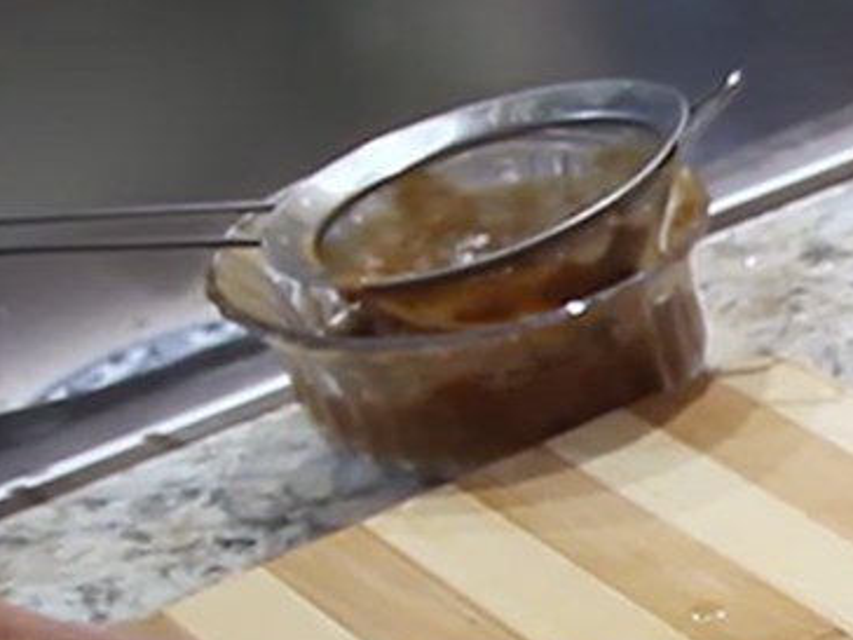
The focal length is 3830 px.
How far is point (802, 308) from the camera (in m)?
0.90
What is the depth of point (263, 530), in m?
0.86
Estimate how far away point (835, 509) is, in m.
0.81
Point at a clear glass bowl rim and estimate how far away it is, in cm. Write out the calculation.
Position in the image: (462, 331)
Opposite edges: (223, 312), (687, 266)
Size in the image = √((687 - 223)² + (312 - 266)²) = 466 px
Real size ≈ 10.3 cm
Depth = focal length · real size / size in the image = 3830 · 10.3 / 466 = 84.7 cm
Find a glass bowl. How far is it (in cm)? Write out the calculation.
Position in the image: (479, 359)
Opposite edges: (287, 369), (704, 350)
Size in the image = √((704 - 287)² + (369 - 350)²) = 417 px
Real size ≈ 9.3 cm
Depth = focal length · real size / size in the image = 3830 · 9.3 / 417 = 85.4 cm
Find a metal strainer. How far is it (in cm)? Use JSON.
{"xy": [362, 191], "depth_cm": 89.1}
